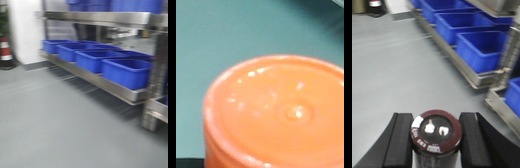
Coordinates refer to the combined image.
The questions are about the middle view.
What depth would a depth sensor at the camera report for the fat orange cylinder seen at (294, 119)?
[A] 0.2 feet
[B] 0.6 feet
[C] 0.3 feet
[D] 1.1 feet
[C]
How far does the fat orange cylinder seen at (294, 119) sit from the spot at (192, 63)?
[A] 4.7 feet
[B] 19.2 feet
[C] 9.5 feet
[D] 2.3 feet
[A]
is the spot at (271, 18) closer than 9 feet to the camera
[A] Yes
[B] No
[A]
